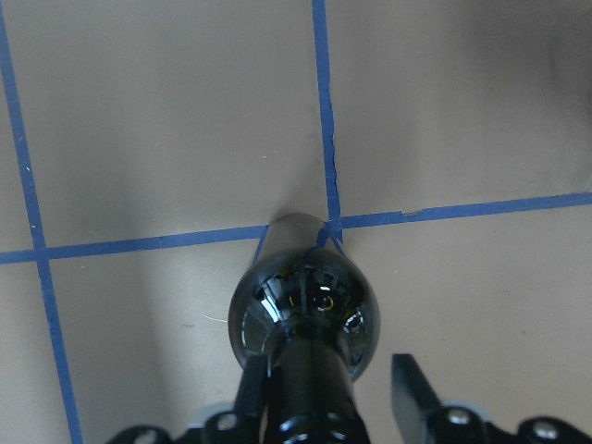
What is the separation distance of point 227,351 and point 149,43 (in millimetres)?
256

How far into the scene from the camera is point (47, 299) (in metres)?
0.358

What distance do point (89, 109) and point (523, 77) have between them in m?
0.340

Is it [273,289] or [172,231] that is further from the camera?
[172,231]

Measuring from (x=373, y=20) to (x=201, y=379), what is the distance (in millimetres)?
325

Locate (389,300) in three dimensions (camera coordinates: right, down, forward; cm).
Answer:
(7.7, 6.6, 36.2)

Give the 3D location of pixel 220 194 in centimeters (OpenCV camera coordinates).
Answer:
(-6.2, -2.2, 34.7)

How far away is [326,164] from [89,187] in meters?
0.191

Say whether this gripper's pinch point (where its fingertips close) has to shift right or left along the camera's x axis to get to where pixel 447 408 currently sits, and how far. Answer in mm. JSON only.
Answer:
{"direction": "right", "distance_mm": 29}

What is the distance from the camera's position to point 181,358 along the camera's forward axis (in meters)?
0.367

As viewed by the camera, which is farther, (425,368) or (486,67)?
(425,368)

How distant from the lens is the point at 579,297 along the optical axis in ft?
1.193

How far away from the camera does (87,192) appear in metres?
0.345

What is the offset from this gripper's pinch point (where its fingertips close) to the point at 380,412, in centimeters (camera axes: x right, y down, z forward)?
(6.1, 10.9, 21.7)

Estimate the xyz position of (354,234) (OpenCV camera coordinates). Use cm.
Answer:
(4.7, 1.0, 35.3)

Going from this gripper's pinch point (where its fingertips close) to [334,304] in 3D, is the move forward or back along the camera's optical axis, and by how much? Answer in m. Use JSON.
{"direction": "forward", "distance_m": 0.024}

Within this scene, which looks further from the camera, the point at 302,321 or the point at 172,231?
the point at 172,231

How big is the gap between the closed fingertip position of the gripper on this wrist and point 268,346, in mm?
30

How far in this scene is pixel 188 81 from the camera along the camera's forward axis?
333mm

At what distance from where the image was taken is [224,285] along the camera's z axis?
358 millimetres

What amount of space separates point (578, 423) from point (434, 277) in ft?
0.635

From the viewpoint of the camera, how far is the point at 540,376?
0.374 metres

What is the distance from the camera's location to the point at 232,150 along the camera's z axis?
1.121ft

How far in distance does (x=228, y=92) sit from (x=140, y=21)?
0.083m

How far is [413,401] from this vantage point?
0.420 ft
